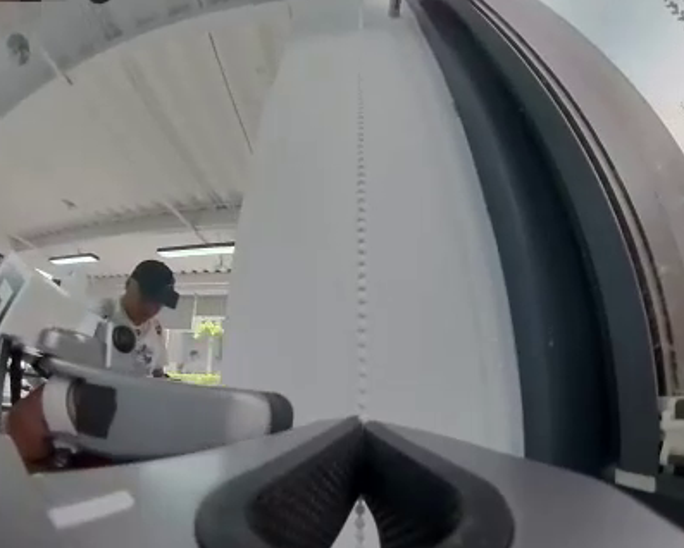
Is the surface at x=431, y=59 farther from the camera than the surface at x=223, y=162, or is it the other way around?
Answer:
Farther: the surface at x=223, y=162
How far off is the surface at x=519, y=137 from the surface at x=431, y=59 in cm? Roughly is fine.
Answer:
Close to 23 cm.
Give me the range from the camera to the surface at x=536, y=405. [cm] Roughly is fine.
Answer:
Close to 14 cm.
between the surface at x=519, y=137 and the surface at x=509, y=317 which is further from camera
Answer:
My answer is the surface at x=519, y=137.
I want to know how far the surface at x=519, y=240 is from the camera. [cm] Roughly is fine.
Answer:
I'd estimate 18 cm.
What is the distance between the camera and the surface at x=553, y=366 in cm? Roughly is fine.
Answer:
Approximately 14 cm.
